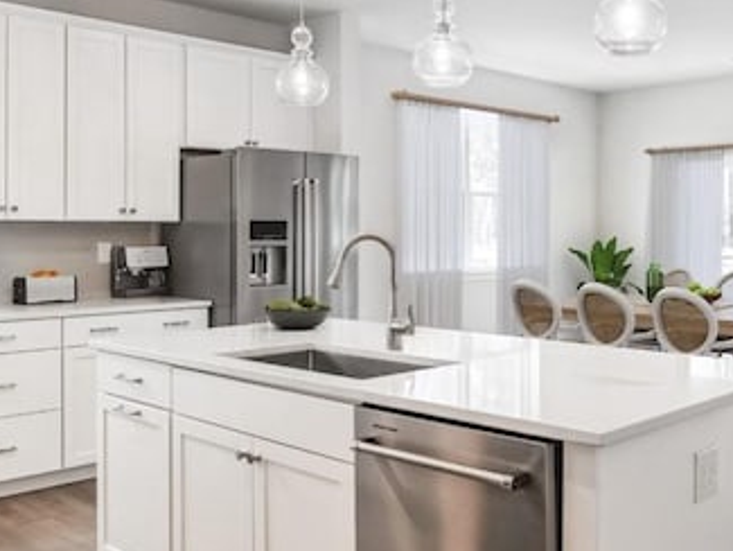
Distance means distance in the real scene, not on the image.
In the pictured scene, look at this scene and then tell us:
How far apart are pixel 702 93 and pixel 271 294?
502cm

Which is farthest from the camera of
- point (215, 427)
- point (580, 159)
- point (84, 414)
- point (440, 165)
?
point (580, 159)

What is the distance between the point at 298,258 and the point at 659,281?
3120mm

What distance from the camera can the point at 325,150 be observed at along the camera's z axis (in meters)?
5.67

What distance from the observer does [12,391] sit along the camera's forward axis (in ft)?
14.0

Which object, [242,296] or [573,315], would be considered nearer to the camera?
[242,296]

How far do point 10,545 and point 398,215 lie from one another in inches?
148

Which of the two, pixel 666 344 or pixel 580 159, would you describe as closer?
pixel 666 344

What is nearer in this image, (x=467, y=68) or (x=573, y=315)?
(x=467, y=68)

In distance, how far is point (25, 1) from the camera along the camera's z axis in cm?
478

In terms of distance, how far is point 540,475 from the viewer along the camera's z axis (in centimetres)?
179

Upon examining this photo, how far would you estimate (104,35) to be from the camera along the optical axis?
4.75 m

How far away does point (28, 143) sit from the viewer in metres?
4.52

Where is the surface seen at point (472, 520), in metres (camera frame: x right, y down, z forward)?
(0.23, 0.53, 1.93)

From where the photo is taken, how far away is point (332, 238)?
5.20m

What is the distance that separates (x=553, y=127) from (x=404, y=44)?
7.31 ft

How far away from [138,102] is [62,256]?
929mm

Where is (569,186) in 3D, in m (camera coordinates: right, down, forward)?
(1.98, -0.87, 8.49)

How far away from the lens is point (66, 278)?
4.77m

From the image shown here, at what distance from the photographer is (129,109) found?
16.0ft

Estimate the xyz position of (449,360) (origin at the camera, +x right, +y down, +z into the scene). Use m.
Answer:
(0.25, 0.25, 2.65)

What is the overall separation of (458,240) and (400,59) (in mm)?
1502

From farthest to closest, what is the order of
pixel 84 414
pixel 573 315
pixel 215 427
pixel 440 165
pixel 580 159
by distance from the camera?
pixel 580 159 → pixel 440 165 → pixel 573 315 → pixel 84 414 → pixel 215 427
